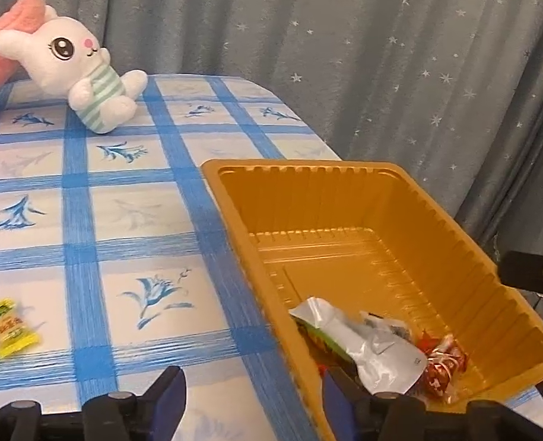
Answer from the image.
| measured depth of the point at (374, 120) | 1095 mm |
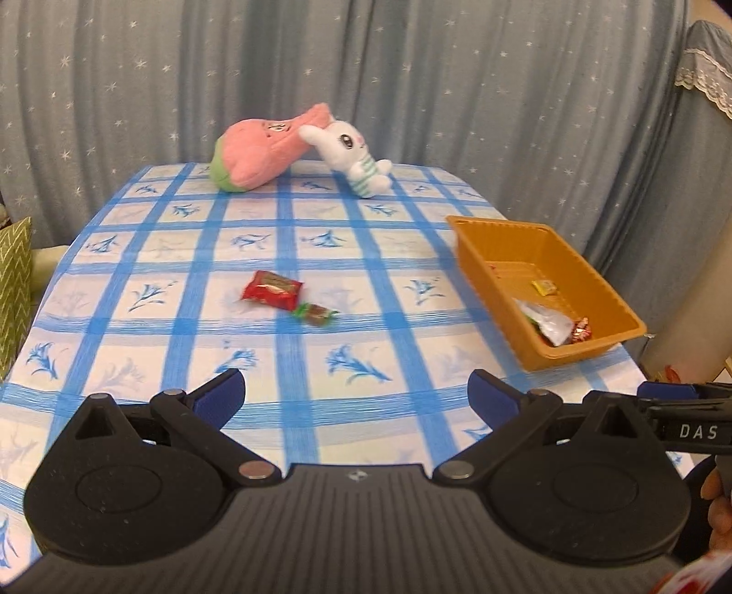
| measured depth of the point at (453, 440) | 277 mm |
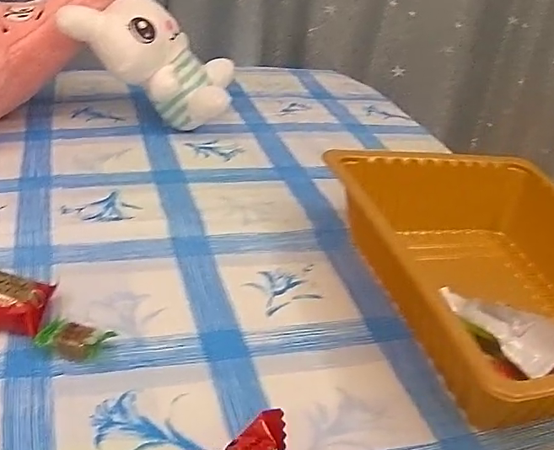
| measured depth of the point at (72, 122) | 649 mm |
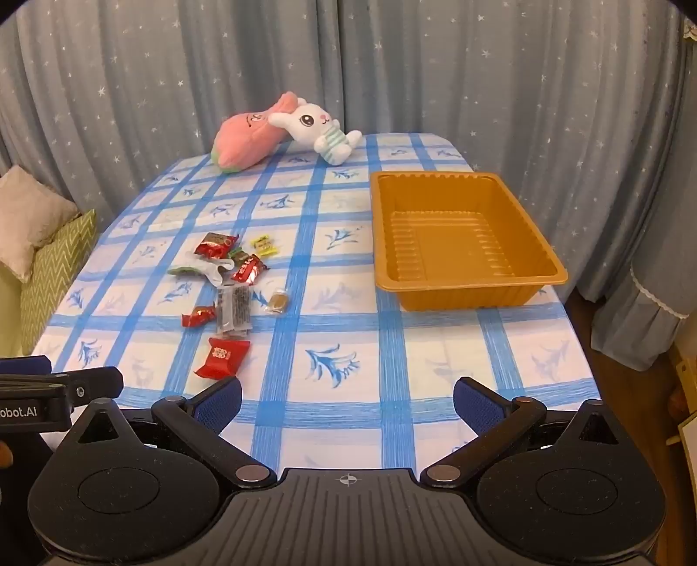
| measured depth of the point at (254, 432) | 280 mm |
